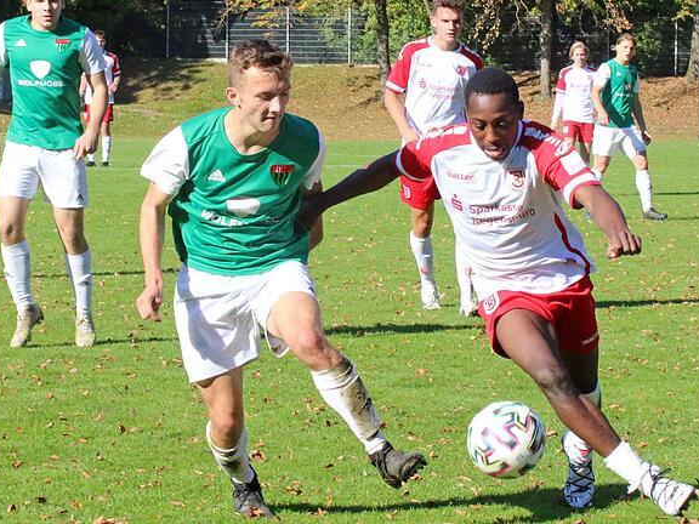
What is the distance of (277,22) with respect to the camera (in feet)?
174

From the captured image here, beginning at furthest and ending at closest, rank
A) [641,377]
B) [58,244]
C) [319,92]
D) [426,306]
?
[319,92]
[58,244]
[426,306]
[641,377]

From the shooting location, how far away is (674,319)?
1060 centimetres

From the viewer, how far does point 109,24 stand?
5159cm

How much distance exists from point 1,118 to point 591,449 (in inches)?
1581

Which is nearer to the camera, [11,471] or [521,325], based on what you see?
[521,325]

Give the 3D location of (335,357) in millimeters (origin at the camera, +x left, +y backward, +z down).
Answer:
(54, -5342, 371)

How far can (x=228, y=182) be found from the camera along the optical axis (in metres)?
5.67

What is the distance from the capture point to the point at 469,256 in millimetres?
5893

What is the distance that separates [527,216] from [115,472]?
7.71ft

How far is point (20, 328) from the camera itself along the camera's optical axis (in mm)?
9782

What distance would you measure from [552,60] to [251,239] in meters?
46.3

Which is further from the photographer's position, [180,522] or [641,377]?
[641,377]

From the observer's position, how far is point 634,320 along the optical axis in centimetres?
1057

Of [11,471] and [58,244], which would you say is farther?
[58,244]

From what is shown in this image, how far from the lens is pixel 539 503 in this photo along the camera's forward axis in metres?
5.88

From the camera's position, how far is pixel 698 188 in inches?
893

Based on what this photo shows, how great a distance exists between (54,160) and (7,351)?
1.37 metres

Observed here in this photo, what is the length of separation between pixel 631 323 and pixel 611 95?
25.9 ft

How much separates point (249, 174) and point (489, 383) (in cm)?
322

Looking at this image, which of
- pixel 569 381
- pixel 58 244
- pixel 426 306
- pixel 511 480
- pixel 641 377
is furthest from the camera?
pixel 58 244

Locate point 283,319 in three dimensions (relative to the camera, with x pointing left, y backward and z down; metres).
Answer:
(0.26, -5.44, 0.23)

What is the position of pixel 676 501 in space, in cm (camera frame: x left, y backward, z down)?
(-118, -491, 86)
